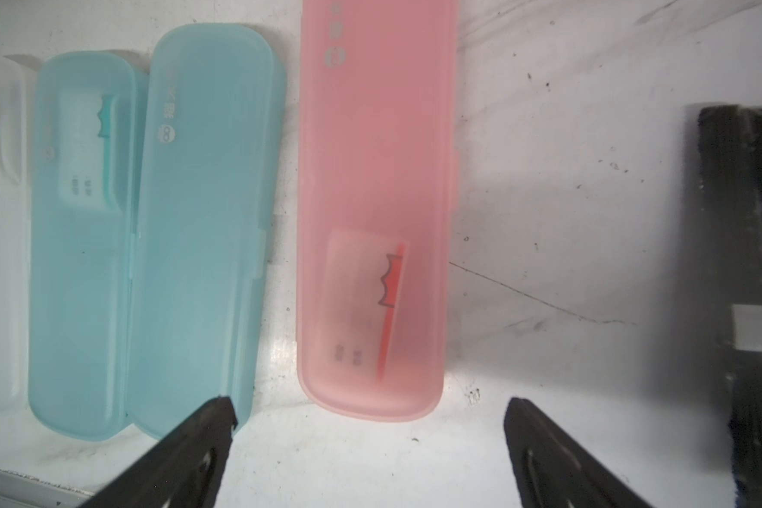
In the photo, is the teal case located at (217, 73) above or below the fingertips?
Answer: Above.
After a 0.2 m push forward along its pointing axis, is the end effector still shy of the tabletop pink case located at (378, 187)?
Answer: No.
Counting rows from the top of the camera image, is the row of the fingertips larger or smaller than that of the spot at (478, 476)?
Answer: Smaller.
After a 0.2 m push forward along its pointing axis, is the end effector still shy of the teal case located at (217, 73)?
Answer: No.
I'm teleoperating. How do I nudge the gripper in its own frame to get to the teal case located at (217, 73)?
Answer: 8.4 cm left, 9.7 cm up and 11.5 cm forward.
